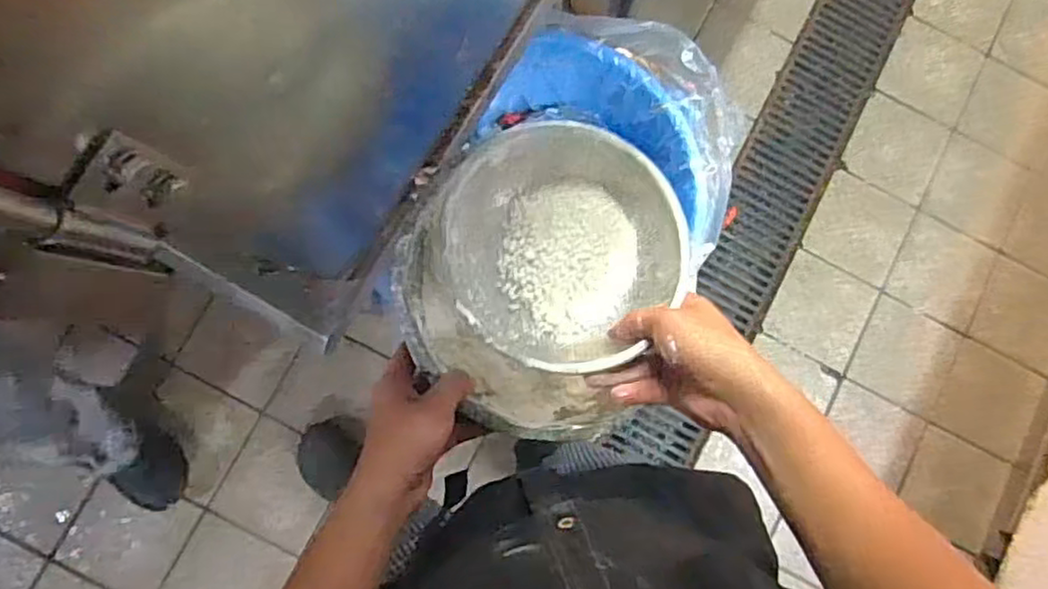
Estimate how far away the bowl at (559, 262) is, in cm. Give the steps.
Opposite edges: (426, 248), (690, 246)
Physical size ≈ 20.9 cm
Size in pixels = √((690 − 426)² + (248 − 246)²) = 264 px
Focal length ≈ 680 px
Depth = focal length × physical size / size in pixels = 680 × 20.9 / 264 = 53.8 cm
